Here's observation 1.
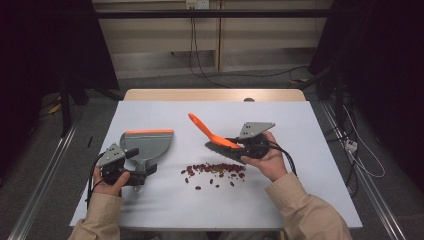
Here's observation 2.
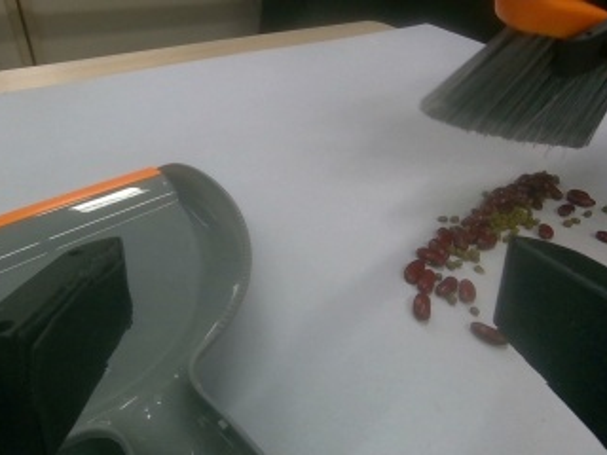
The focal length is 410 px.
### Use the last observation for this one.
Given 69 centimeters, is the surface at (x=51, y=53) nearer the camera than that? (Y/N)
N

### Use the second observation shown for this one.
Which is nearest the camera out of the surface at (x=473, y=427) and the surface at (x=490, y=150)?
the surface at (x=473, y=427)

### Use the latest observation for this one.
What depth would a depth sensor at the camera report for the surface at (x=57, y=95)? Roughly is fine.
~31 centimeters

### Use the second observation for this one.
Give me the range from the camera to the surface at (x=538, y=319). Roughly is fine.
~8 centimeters

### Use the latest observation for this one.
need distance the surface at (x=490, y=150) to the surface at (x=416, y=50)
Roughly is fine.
~25 centimeters

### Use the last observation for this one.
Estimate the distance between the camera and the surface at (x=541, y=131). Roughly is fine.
~27 centimeters

